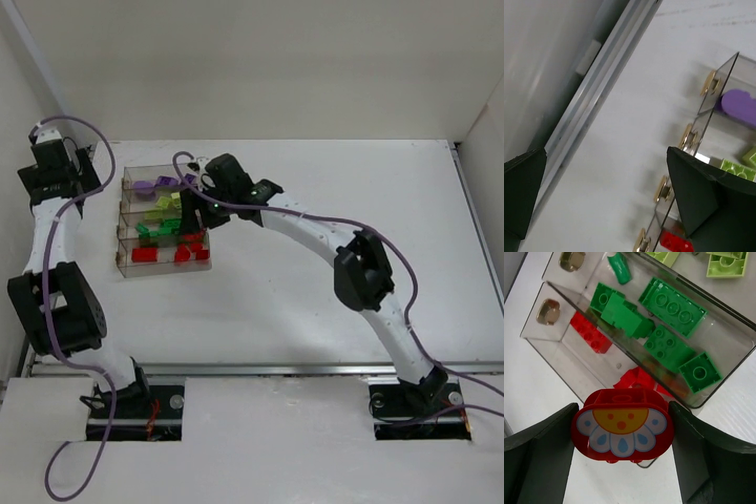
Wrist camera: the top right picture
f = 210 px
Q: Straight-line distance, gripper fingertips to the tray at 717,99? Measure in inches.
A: Approx. 7.1 inches
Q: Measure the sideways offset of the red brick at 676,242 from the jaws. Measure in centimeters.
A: Right: 9.6 centimeters
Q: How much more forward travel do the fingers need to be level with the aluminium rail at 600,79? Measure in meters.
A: Approx. 0.206 meters
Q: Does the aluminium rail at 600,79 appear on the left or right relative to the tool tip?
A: Left
